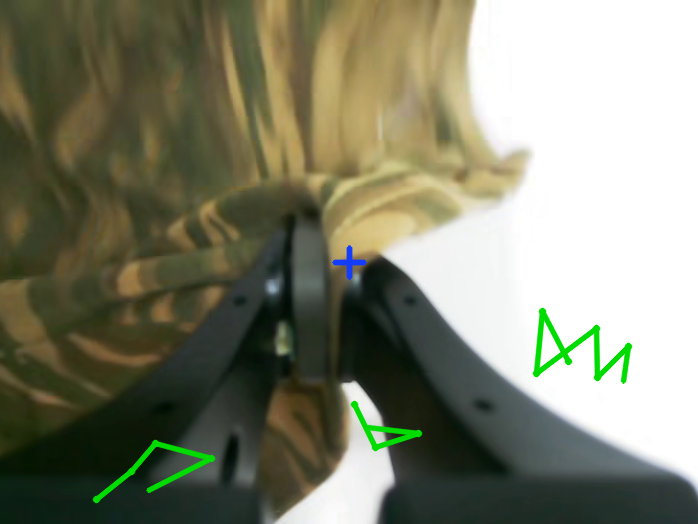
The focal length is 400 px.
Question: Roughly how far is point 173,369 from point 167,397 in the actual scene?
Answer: 0.3 inches

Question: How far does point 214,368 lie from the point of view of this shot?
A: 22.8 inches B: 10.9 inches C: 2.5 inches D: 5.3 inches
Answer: C

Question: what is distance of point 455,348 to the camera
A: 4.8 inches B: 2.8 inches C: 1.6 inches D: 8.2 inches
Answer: B

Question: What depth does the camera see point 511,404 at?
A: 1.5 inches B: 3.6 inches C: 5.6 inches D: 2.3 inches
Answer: D

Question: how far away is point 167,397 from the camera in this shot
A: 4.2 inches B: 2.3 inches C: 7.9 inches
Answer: B

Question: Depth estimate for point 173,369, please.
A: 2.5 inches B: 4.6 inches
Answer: A

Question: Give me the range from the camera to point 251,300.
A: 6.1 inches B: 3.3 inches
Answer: B

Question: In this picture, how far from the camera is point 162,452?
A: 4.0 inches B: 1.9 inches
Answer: B

